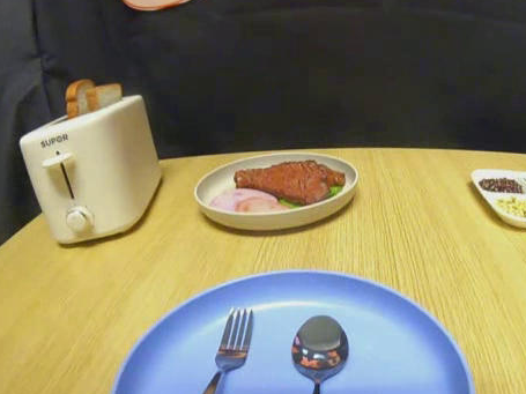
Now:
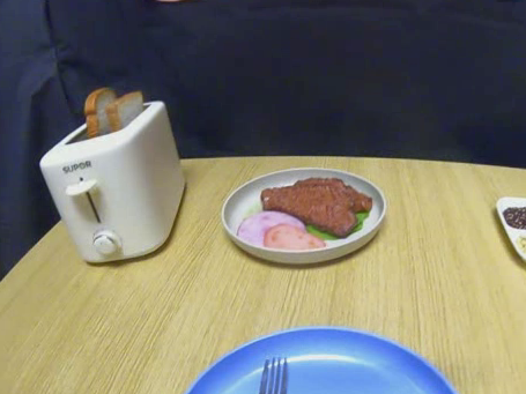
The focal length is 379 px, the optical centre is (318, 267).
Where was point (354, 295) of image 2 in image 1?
[328, 255]
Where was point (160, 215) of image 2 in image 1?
[134, 195]
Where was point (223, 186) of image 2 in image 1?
[198, 173]
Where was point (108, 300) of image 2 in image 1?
[76, 275]
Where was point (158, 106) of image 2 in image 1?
[136, 98]
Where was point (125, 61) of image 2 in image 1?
[107, 71]
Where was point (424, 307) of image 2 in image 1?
[402, 262]
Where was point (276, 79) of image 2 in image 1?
[250, 78]
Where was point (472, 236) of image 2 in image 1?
[448, 202]
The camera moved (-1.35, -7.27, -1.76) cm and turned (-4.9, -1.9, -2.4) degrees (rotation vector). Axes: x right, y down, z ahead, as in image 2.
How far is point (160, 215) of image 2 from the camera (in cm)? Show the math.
Match in image 1: (134, 195)
Lens distortion: too large to triangulate
Depth by eye ≈ 41.5 cm
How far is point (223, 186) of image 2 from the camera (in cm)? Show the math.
Match in image 1: (198, 173)
Lens distortion: too large to triangulate
Depth by eye ≈ 58.0 cm
